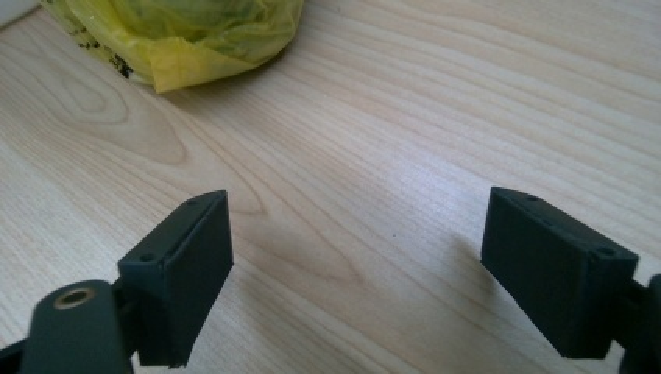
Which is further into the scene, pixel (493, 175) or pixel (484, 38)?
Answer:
pixel (484, 38)
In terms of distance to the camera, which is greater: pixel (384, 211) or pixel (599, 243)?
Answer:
pixel (384, 211)
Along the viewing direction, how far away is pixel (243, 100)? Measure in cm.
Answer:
about 14.2 centimetres
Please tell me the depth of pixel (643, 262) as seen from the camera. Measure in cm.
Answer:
about 10.3 centimetres
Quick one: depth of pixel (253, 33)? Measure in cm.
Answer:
about 12.6 centimetres
